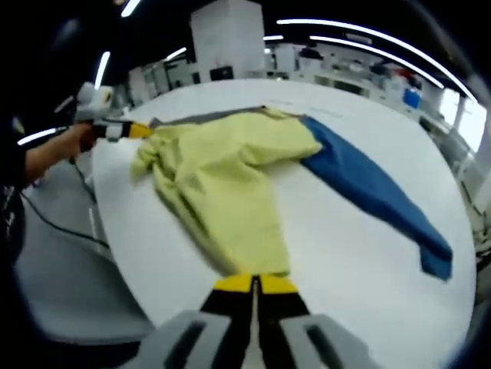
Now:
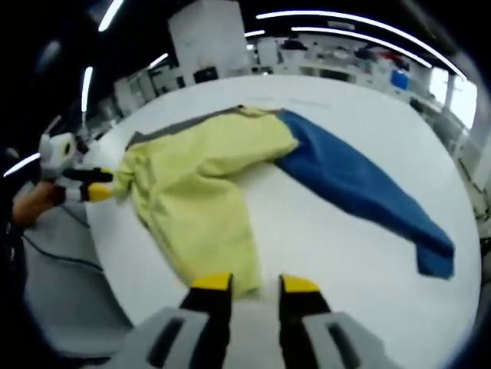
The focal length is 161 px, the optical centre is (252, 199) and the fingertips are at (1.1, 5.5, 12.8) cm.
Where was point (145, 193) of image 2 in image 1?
[170, 173]
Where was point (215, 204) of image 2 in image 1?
[247, 191]
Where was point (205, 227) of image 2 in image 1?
[235, 209]
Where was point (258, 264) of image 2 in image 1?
[286, 250]
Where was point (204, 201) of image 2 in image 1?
[234, 186]
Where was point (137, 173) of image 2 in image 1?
[162, 153]
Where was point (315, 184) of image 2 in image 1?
[336, 184]
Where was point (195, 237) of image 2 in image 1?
[227, 218]
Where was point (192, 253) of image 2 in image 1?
[223, 231]
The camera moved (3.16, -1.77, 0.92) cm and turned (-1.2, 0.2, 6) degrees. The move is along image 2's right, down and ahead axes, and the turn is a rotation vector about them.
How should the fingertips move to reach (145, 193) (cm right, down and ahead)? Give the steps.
In image 1: (170, 173)
Lens distortion: too large to triangulate
Depth ~ 20.3 cm
Right of the camera ~ -15.9 cm
Down from the camera ~ -0.9 cm
From the fingertips = (right, down, depth) - fingertips = (-15.9, -0.9, 20.3) - (1.1, 5.5, 12.8) = (-17.0, -6.4, 7.5) cm
Between the fingers? no
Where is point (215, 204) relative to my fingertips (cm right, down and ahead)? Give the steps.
In image 1: (247, 191)
Lens distortion: small
Corrected for the turn = (247, 191) rotated by (1.2, -0.2, -6) degrees = (245, 188)
Parallax in x = 245 - 215 = 30 px
Pixels from centre = 245 - 252 = -7 px
Depth = (focal length * move right - pixels from centre * move ahead) / parallax = (161 * 3.16 - (-7) * 0.92) / 30 = (508.76 - (-6.44)) / 30 = 515.2 / 30 = 17.2 cm
Right of the camera = (x - centre x) * depth / focal length = (215 - 252) * 17.2 / 161 = -4.0 cm
Down from the camera = (y - centre y) * depth / focal length = (204 - 199) * 17.2 / 161 = 0.5 cm
From the fingertips = (right, down, depth) - fingertips = (-4.0, 0.5, 17.2) - (1.1, 5.5, 12.8) = (-5.1, -5.0, 4.4) cm
Between the fingers? no
